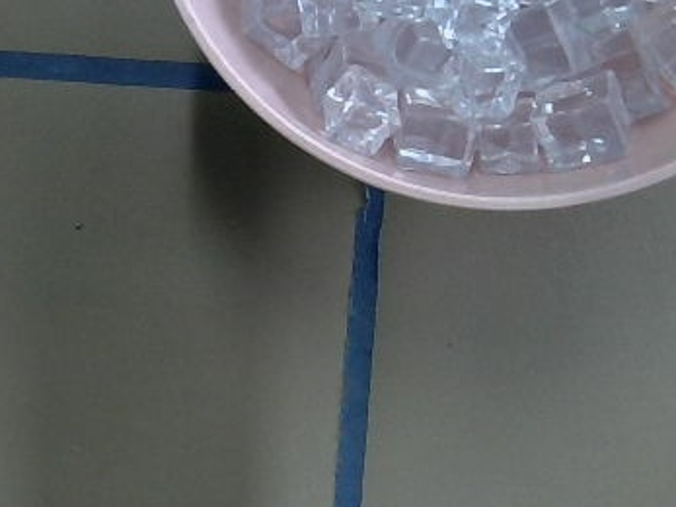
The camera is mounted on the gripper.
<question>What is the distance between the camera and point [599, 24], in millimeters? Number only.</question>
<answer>280</answer>
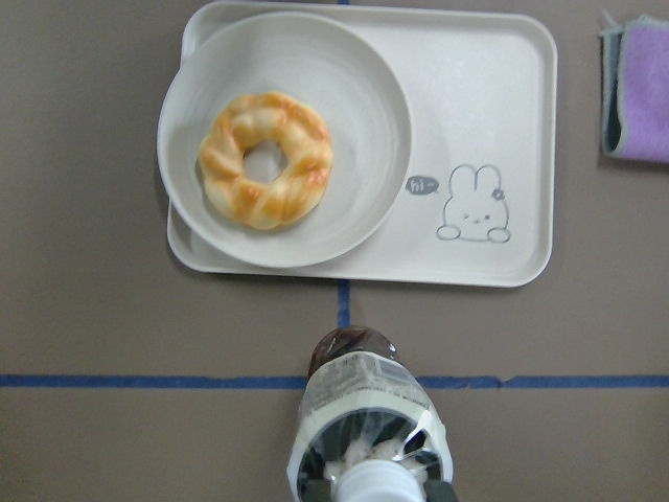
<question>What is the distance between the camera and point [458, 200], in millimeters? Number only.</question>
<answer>402</answer>
